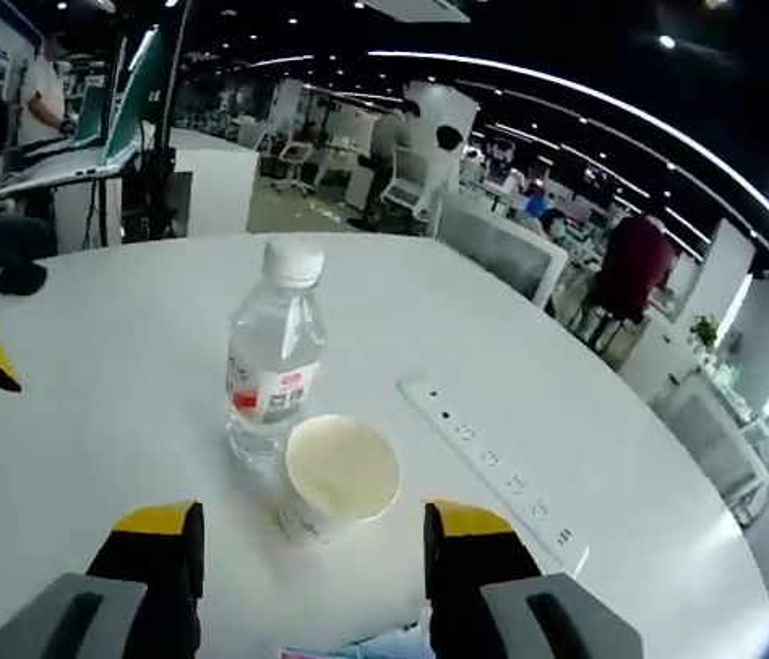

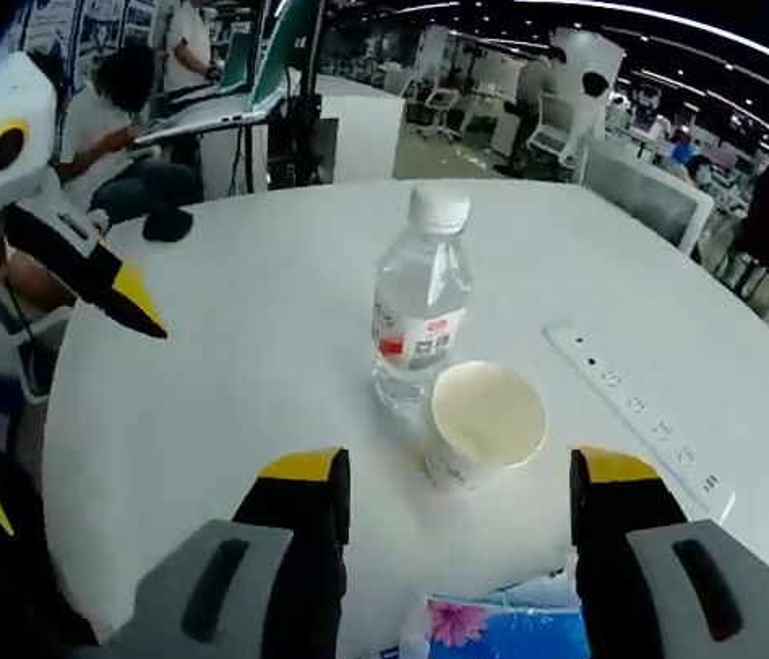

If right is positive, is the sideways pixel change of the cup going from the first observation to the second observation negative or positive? positive
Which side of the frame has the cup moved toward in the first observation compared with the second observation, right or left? left
